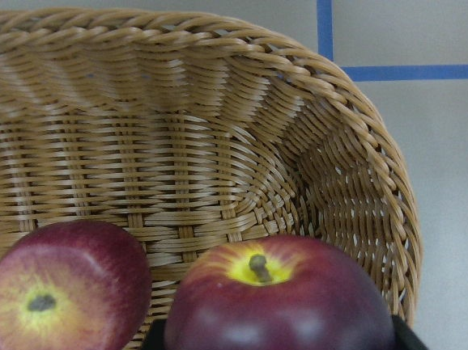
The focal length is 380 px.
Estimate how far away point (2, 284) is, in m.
0.17
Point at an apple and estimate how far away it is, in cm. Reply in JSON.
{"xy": [274, 311], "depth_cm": 11.5}
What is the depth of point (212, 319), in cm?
11.7
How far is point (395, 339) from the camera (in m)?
0.13
